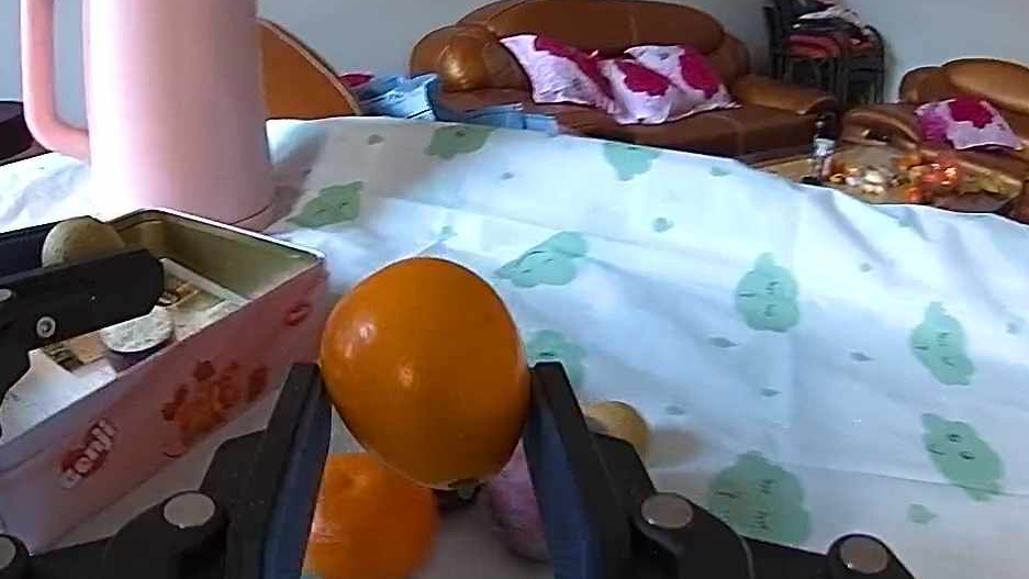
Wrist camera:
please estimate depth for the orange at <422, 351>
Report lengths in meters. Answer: 0.104 m
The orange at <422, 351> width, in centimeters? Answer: 3.3 cm
